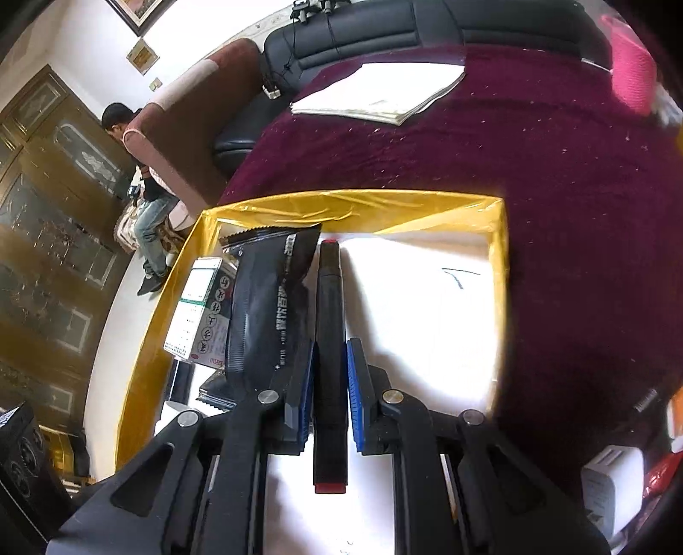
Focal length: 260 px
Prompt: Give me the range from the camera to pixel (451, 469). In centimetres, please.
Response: 5.6 centimetres, roughly.

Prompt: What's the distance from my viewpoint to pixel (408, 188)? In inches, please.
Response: Pixel (408, 188) sits about 7.3 inches away.

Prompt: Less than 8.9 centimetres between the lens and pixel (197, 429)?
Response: Yes.

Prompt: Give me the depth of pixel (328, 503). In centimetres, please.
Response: Close to 10.8 centimetres.

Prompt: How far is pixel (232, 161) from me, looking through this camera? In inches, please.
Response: 41.3 inches.

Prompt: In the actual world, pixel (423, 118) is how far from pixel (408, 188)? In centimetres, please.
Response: It comes to 10.6 centimetres.

